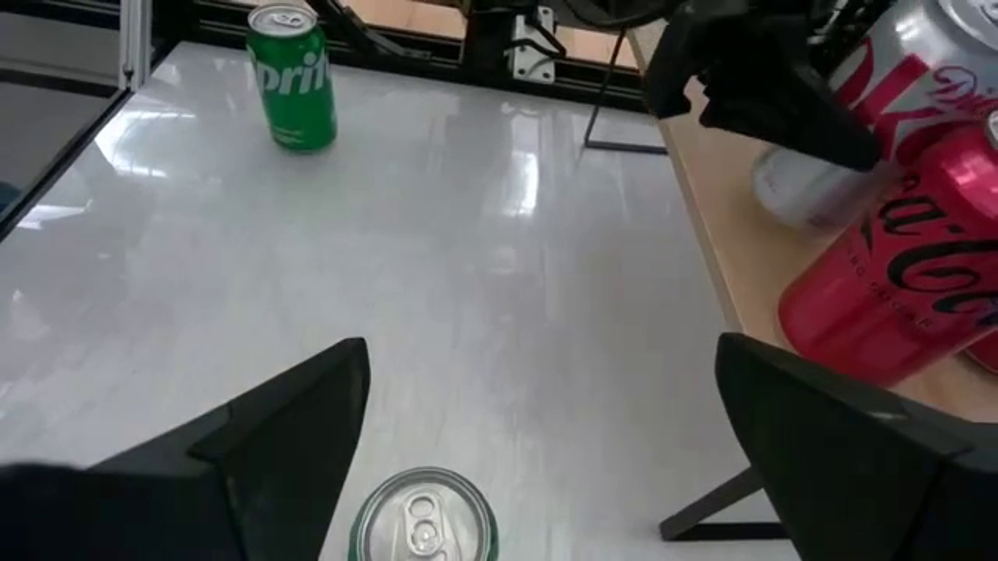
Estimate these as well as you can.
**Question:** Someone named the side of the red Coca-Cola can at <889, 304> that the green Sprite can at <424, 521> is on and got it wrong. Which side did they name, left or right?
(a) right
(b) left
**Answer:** (a)

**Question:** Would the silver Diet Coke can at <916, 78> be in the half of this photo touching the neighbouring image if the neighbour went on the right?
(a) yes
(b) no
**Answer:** (a)

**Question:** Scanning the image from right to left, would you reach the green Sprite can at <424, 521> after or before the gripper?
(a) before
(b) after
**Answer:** (b)

